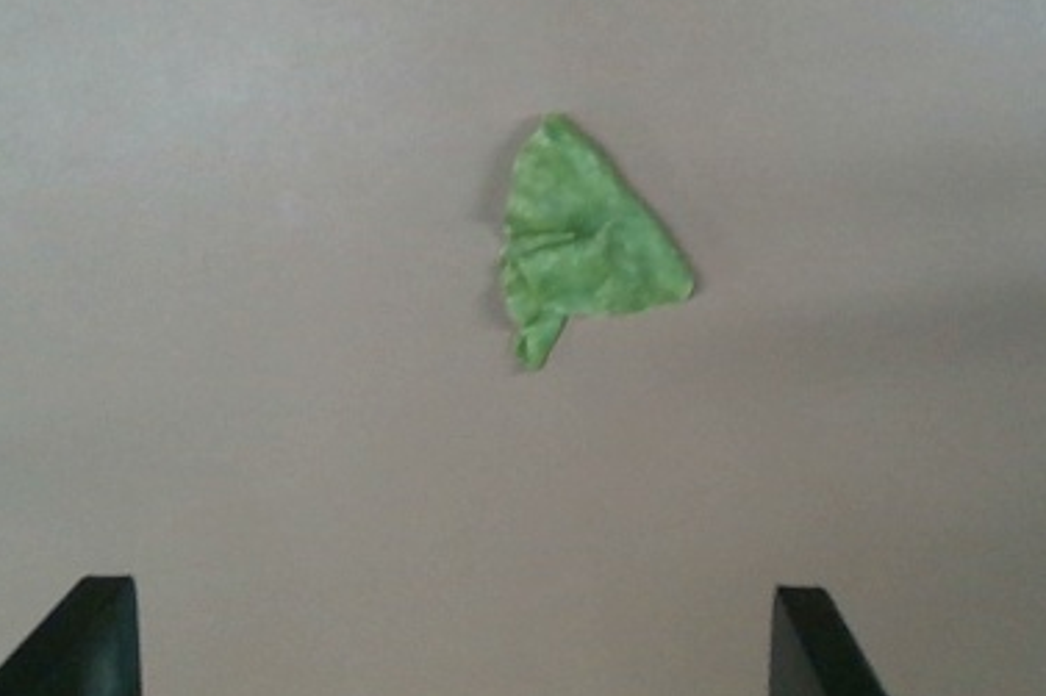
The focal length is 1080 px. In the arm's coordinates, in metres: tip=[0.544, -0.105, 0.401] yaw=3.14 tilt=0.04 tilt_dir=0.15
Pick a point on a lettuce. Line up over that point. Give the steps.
Lettuce: at (578, 253)
Where the gripper would land: (533, 283)
Gap right in the image ≈ 0.023 m
Gap up in the image ≈ 0.015 m
Image right, in the arm's axes = (cos(yaw), sin(yaw)) = (cos(3.14), sin(3.14)) = (-1.000, 0.002)
Image up, in the arm's axes = (-sin(yaw), cos(yaw)) = (-0.002, -1.000)
Move = gap right · image right + gap up · image up = 0.023 · (-1.000, 0.002) + 0.015 · (-0.002, -1.000) = (-0.023, -0.015) m
Target = tip + move = (0.544, -0.105) + (-0.023, -0.015) = (0.521, -0.120) m
Length of the move = √((-0.023)² + (-0.015)²) = 0.027 m
Already lined up (within 0.02 m)? 0.027 ≥ 0.02, so no
